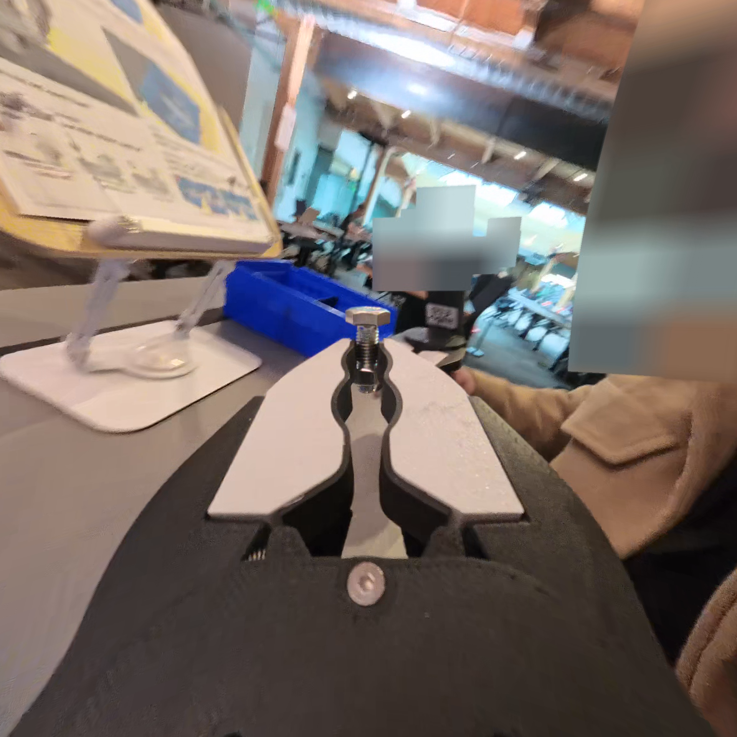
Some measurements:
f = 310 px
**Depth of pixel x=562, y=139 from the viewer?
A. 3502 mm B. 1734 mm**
A. 3502 mm

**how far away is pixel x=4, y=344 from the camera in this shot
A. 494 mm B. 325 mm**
B. 325 mm

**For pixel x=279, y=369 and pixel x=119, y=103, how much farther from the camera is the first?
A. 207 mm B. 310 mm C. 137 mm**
A. 207 mm

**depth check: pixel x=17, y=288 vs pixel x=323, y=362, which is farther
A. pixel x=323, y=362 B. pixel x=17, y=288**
B. pixel x=17, y=288

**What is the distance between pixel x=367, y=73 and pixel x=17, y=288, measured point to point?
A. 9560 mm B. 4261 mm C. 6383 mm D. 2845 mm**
B. 4261 mm

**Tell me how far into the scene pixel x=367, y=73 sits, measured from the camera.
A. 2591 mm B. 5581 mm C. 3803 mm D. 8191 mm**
C. 3803 mm

